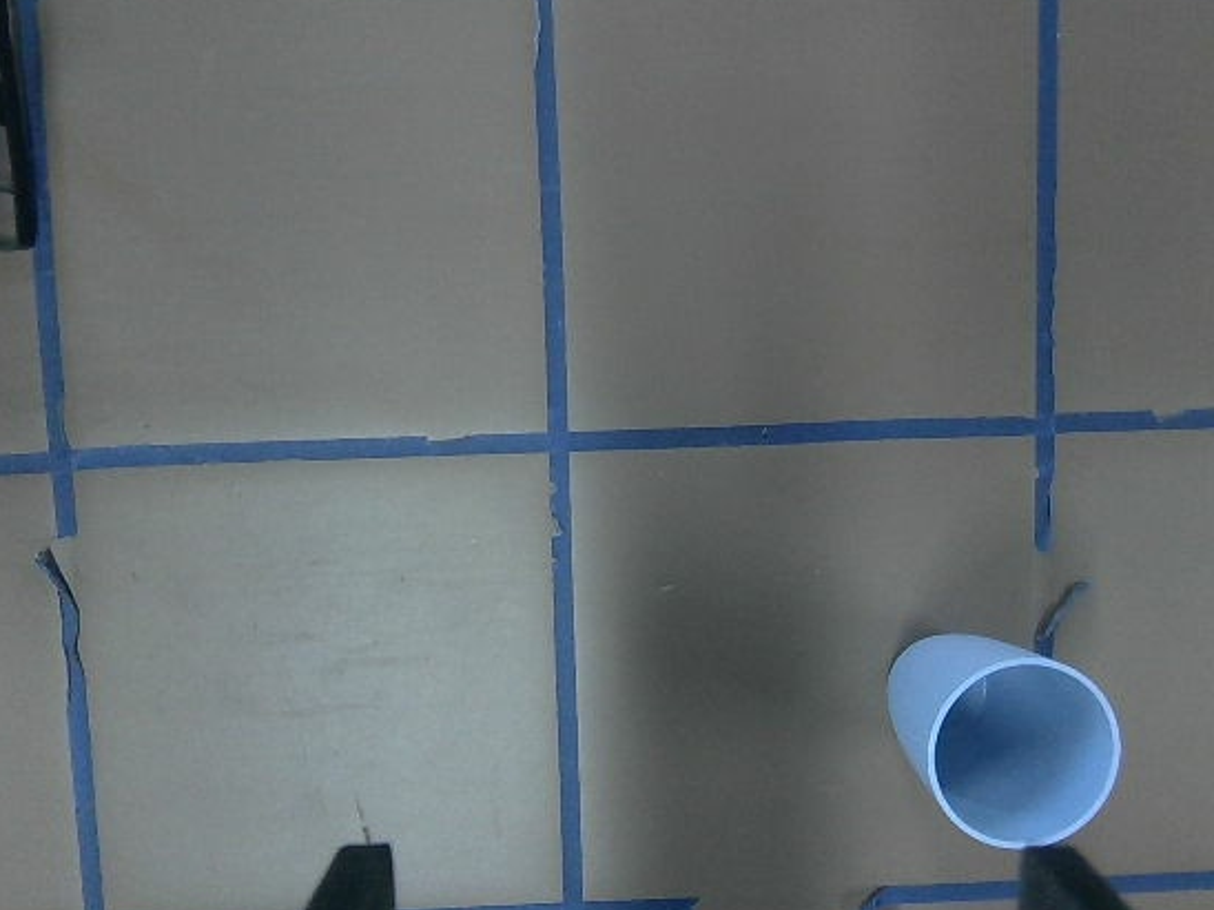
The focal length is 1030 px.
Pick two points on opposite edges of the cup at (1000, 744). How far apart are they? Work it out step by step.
True size ≈ 10.2 cm
Endpoints: (888, 707), (1113, 782)
Size in the image = √((1113 − 888)² + (782 − 707)²) = 237 px
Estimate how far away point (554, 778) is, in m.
0.52
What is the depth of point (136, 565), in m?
0.50
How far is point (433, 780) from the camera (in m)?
0.52
